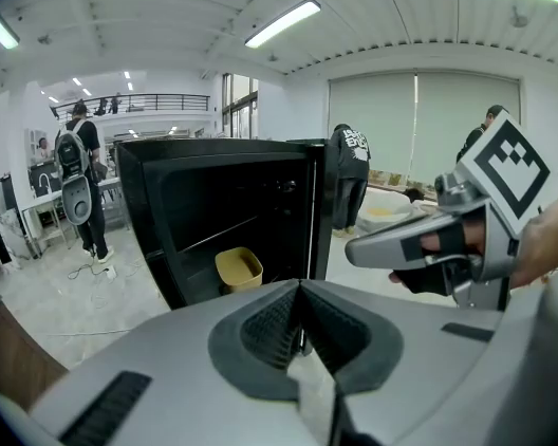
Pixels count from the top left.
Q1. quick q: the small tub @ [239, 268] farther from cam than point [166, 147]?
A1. yep

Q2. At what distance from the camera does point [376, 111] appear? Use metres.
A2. about 2.114m

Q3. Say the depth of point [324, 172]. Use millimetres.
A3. about 357mm

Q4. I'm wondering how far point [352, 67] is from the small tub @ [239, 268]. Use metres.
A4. about 3.497m

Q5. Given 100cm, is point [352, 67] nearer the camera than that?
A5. nope

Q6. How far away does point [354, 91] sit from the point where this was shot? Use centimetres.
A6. about 222.6cm

